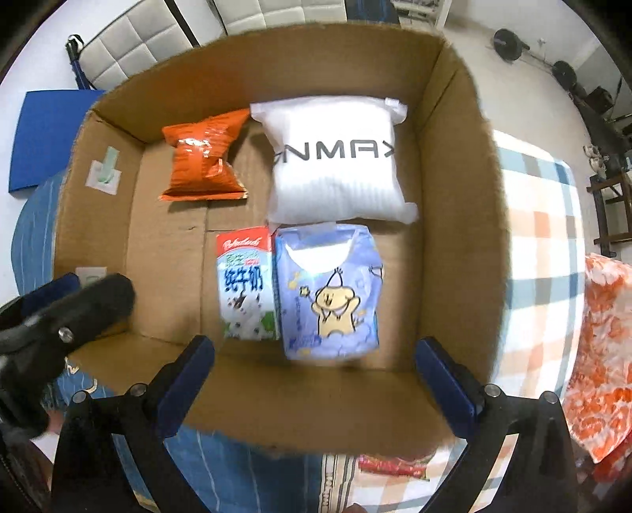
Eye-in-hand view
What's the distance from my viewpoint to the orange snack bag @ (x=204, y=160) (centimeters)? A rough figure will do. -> Maybe 16 cm.
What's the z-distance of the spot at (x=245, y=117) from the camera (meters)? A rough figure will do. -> Depth: 0.17 m.
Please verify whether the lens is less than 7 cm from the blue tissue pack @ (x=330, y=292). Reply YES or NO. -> NO
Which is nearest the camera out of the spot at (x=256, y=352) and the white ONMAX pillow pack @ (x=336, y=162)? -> The white ONMAX pillow pack @ (x=336, y=162) is the nearer one.
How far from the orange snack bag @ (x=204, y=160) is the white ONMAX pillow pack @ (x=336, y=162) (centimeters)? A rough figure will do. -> 10 cm or so.
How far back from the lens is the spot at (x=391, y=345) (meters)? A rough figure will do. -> It's roughly 0.18 m from the lens.
